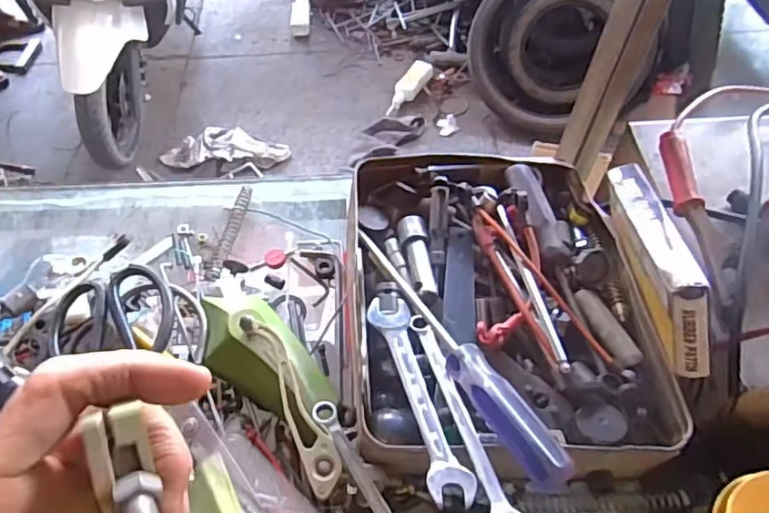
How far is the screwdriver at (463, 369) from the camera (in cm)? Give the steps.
Edge pixels: (359, 233), (565, 484)
Actual size parallel to the image plane ≈ 21.5 cm
Size in pixels = √((565 − 359)² + (484 − 233)²) = 325 px
Focal length ≈ 580 px
Distance = focal length × actual size / size in pixels = 580 × 21.5 / 325 = 38.4 cm
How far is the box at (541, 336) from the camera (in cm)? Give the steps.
Edge pixels: (348, 385), (679, 385)
Actual size parallel to the image plane ≈ 23.5 cm
Size in pixels = 679 − 348 = 331 px
Distance = focal length × actual size / size in pixels = 580 × 23.5 / 331 = 41.2 cm
